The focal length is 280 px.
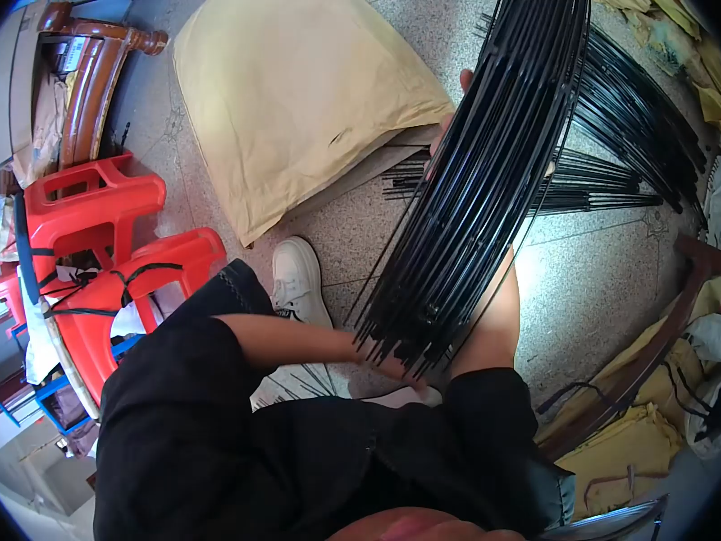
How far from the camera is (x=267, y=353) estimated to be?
0.953 ft

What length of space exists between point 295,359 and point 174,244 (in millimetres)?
481

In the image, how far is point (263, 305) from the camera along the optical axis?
432 mm

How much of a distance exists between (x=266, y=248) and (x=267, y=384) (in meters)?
0.451

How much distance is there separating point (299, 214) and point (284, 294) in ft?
0.568

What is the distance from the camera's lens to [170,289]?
87.6cm

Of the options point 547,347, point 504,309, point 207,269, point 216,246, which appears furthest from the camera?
point 216,246

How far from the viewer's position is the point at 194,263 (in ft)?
1.903

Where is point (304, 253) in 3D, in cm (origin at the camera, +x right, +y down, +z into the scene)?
(-11.3, -3.4, 55.3)

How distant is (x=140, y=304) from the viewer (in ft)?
2.313

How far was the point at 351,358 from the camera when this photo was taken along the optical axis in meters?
0.347

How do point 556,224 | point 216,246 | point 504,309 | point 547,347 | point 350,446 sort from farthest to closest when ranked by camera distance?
point 216,246
point 547,347
point 556,224
point 504,309
point 350,446

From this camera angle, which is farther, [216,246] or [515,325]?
[216,246]

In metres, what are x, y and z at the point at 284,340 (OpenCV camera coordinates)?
(-0.087, 0.081, 0.303)

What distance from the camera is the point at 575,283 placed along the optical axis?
436 mm

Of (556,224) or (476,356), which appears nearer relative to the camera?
(476,356)

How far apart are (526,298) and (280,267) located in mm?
497

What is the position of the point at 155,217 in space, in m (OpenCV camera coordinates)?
(-0.720, -0.180, 0.764)

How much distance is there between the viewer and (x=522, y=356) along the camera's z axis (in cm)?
51.5

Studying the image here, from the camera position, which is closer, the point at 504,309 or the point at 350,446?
the point at 350,446

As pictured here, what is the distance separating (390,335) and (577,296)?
0.453 meters

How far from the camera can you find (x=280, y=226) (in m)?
0.585

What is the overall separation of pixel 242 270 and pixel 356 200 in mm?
249
